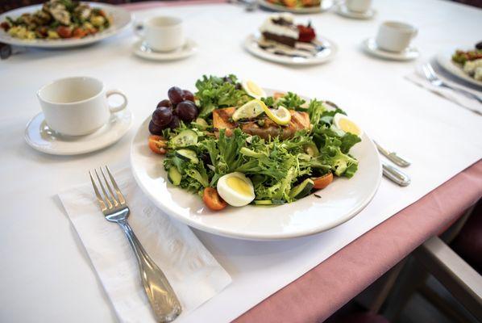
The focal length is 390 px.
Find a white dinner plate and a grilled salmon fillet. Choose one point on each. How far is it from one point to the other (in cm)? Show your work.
White dinner plate: pixel (259, 216), depth ≈ 40.2 cm
Grilled salmon fillet: pixel (260, 124), depth ≈ 50.4 cm
Offset in the image plane ≈ 10.4 cm
Depth offset = 50.4 - 40.2 = 10.2 cm
Straight-line distance = √(offset in the image plane² + depth offset²) = √(10.4² + 10.2²) = 14.6 cm
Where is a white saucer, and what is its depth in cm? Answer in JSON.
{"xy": [76, 143], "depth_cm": 52.4}
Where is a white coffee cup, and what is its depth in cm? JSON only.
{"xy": [77, 105], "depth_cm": 49.5}
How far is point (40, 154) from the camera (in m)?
0.520
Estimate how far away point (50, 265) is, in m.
0.392
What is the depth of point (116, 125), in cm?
56.0
